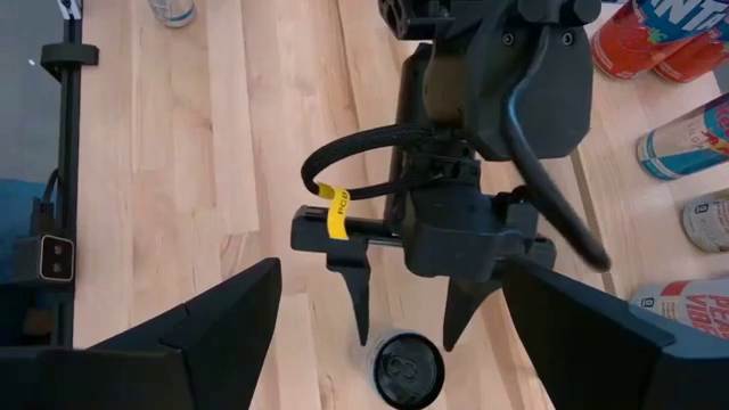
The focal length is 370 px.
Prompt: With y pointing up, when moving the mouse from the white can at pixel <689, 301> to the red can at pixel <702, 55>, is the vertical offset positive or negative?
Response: positive

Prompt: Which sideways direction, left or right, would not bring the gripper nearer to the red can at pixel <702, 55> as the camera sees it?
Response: left

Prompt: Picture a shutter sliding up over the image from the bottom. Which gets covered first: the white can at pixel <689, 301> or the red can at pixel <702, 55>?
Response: the white can

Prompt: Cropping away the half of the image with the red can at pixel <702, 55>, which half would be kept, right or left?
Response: left

